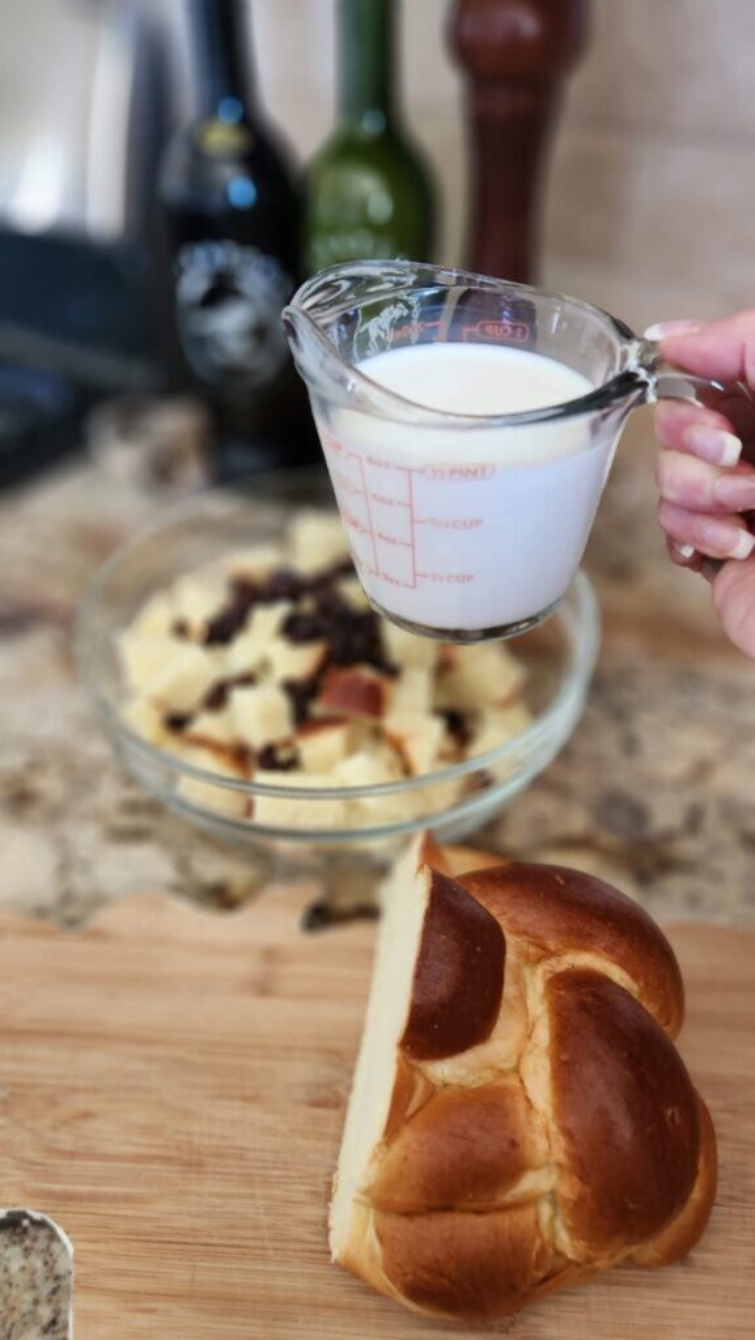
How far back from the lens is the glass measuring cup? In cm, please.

About 42 cm.

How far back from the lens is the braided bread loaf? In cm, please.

About 43 cm.

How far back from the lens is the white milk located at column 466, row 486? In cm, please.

About 43 cm.

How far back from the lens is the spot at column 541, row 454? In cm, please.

About 42 cm.

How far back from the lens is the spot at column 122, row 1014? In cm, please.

About 51 cm.

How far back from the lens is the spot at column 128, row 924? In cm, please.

About 54 cm.

